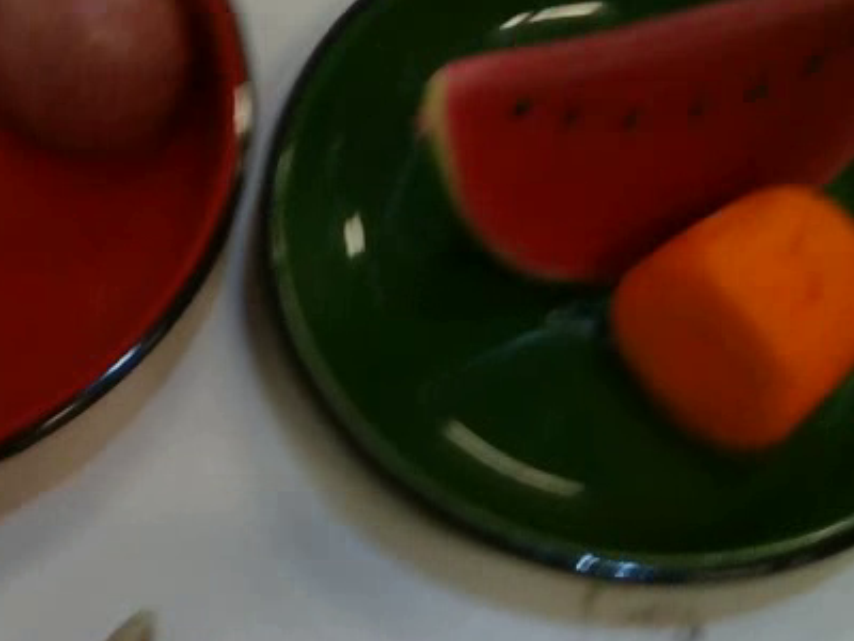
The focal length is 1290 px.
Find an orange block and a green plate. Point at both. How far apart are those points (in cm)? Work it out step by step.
Orange block: at (761, 308), depth ≈ 33.6 cm
Green plate: at (477, 379), depth ≈ 39.2 cm
Gap across the image ≈ 6.9 cm
Depth gap = 39.2 − 33.6 = 5.6 cm
Distance = √(gap across the image² + depth gap²) = √(6.9² + 5.6²) = 8.9 cm
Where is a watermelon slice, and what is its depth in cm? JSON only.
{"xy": [586, 148], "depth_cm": 35.1}
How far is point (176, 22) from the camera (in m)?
0.398
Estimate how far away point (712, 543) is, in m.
0.352
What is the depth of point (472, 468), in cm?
37.6
